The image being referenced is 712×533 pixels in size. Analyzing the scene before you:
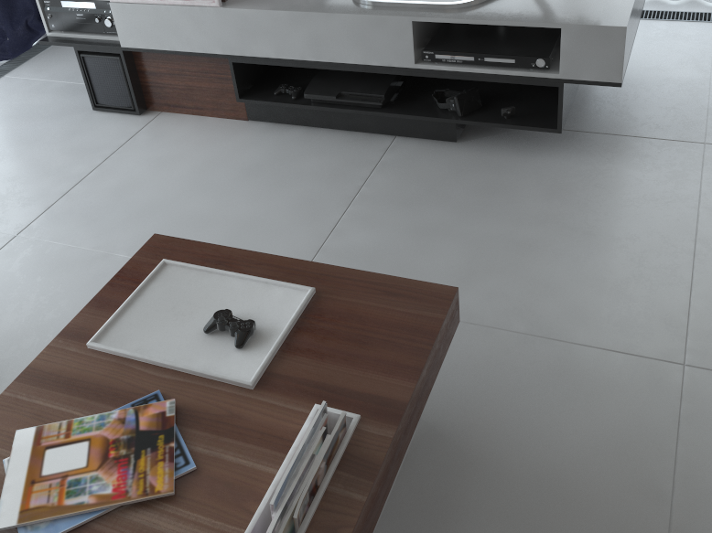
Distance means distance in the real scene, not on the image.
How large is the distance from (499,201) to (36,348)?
1466 mm

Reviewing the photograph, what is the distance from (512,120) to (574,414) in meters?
1.19

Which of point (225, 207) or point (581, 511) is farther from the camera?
point (225, 207)

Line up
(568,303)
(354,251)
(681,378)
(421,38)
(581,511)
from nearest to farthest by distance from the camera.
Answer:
(581,511)
(681,378)
(568,303)
(354,251)
(421,38)

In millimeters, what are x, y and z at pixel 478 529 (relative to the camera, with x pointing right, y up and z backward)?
(248, -533, -1716)

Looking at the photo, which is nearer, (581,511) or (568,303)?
(581,511)

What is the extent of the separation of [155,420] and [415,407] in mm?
494

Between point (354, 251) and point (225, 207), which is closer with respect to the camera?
point (354, 251)

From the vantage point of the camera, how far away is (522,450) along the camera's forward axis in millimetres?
1858

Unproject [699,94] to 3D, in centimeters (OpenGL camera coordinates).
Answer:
(129, 65, -303)

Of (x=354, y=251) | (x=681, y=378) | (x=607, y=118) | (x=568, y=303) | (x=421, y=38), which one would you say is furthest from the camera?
(x=607, y=118)

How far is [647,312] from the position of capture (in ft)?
7.07

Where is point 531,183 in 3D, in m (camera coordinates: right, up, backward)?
(0.58, 0.28, -2.68)

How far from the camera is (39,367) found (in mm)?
1712

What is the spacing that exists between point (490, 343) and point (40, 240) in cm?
154

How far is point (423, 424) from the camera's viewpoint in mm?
1939

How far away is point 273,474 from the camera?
1447 millimetres

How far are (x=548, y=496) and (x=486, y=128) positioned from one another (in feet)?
5.19

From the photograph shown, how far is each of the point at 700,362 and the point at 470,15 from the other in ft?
4.16

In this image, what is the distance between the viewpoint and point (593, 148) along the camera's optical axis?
2.81m

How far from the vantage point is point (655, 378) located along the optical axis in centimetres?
198

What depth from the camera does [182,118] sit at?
330 cm

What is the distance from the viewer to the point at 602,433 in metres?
1.87
